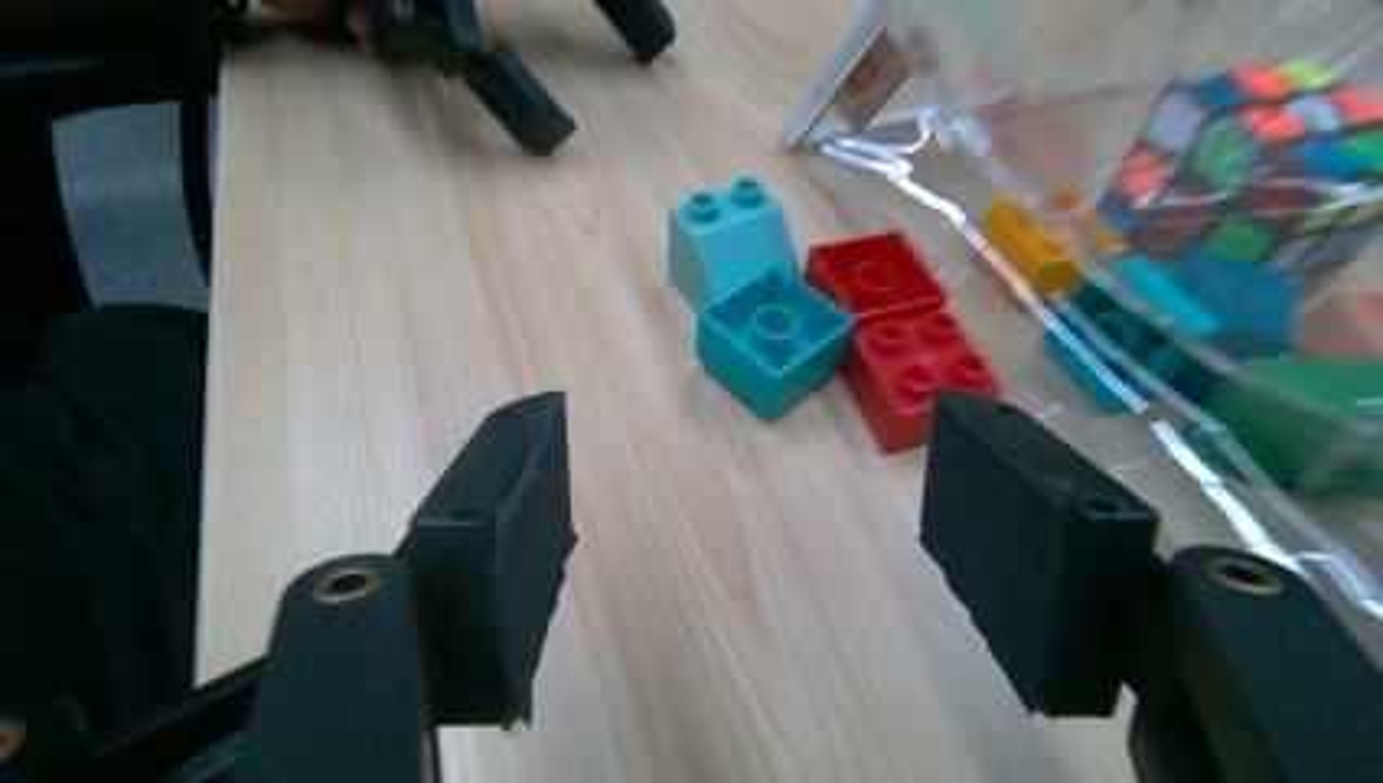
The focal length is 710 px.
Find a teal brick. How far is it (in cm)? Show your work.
Pixel: (729, 226)
Edges: (670, 260), (784, 220)
Apparent size = sqrt((784 - 670)^2 + (260 - 220)^2) = 121 px
True size ≈ 3.7 cm
Depth = focal length * true size / apparent size = 710 * 3.7 / 121 = 21.7 cm
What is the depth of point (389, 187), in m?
0.27
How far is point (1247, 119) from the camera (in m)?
0.20
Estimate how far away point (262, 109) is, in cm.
29.5
